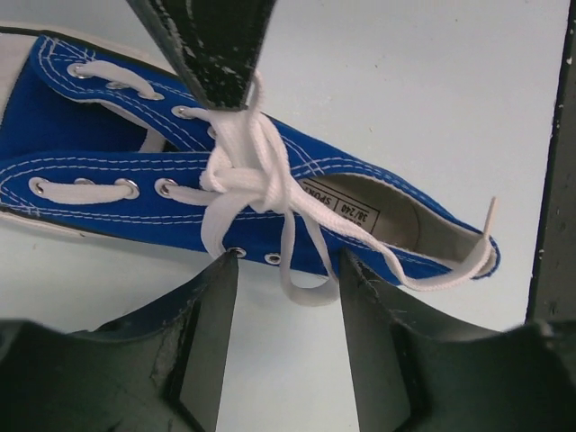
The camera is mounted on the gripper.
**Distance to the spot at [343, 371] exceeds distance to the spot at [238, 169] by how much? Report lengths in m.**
0.099 m.

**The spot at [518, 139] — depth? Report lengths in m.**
0.236 m.

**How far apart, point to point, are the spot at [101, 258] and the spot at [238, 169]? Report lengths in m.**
0.112 m.

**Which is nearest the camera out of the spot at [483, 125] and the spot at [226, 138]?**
The spot at [226, 138].

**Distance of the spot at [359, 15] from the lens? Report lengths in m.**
0.208 m.

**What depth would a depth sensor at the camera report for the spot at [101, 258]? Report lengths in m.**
0.180 m.

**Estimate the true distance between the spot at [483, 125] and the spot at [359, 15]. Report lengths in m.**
0.107 m.

